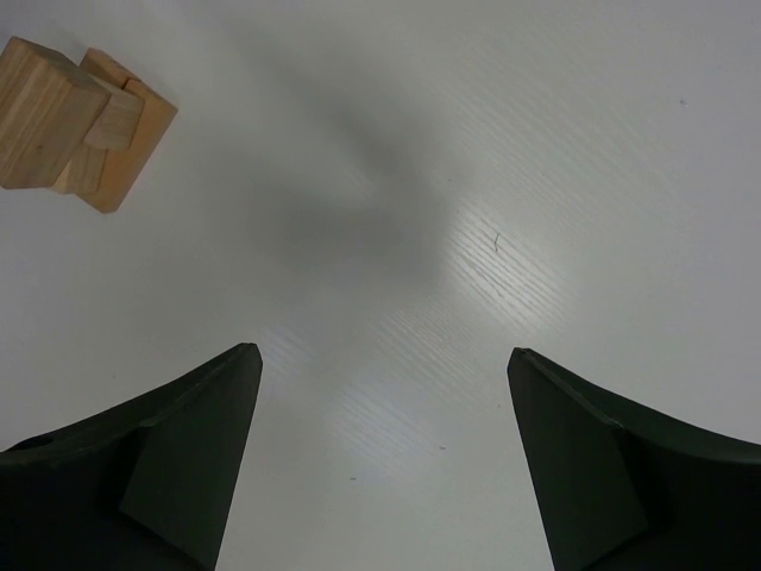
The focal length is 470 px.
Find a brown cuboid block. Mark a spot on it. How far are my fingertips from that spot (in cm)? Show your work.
Where the fingertips would meet: at (380, 359), depth ~ 14.9 cm
Brown cuboid block: at (51, 101), depth ~ 20.0 cm
Forward = object depth - fingertip depth = 20.0 - 14.9 = 5.1 cm
Right of the fingertips ~ -14.3 cm
Down from the fingertips ~ -10.3 cm
Distance = sqrt(forward**2 + right**2 + down**2) = sqrt(5.1**2 + (-14.3)**2 + (-10.3)**2) = 18.3 cm
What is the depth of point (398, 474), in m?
0.326
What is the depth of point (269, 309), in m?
0.297
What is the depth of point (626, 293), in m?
0.291
